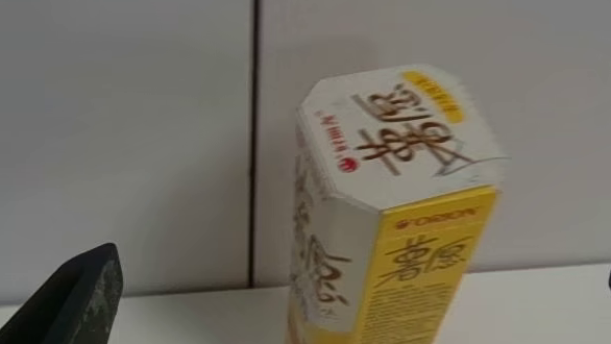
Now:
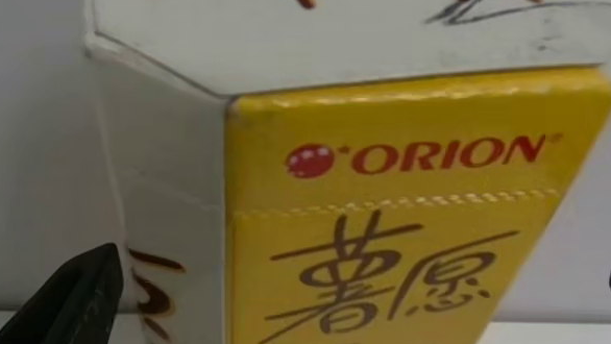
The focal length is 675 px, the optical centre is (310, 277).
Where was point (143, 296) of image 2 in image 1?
[327, 273]
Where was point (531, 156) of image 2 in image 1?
[472, 213]
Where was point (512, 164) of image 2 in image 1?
[466, 216]
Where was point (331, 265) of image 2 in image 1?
[405, 254]
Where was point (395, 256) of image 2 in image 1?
[428, 249]
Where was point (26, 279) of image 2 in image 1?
[167, 271]
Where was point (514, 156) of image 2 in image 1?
[466, 214]
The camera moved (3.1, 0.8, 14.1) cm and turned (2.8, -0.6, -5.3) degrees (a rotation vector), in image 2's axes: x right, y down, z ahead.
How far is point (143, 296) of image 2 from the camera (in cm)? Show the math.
In image 1: (327, 273)
Lens distortion: small
With the camera's turn undone = (327, 273) rotated by (-2.8, 0.6, 5.3) degrees = (333, 308)
Disparity in x = 333 − 143 = 190 px
Pixels from centre = 333 − 310 = 23 px
Depth = (focal length × move right − pixels from centre × move ahead) / disparity = (675 × 3.1 − 23 × 14.1) / 190 = (2092.5 − 324.3) / 190 = 1768.2 / 190 = 9.3 cm
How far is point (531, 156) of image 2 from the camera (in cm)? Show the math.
In image 1: (472, 213)
Lens distortion: small
With the camera's turn undone = (472, 213) rotated by (-2.8, 0.6, 5.3) degrees = (483, 262)
Disparity in y = 262 − 156 = 106 px
Pixels from centre = 262 − 277 = -15 px
Depth = (focal length × move down − pixels from centre × move ahead) / disparity = (675 × 0.8 − (-15) × 14.1) / 106 = (540 − (-211.5)) / 106 = 751.5 / 106 = 7.1 cm
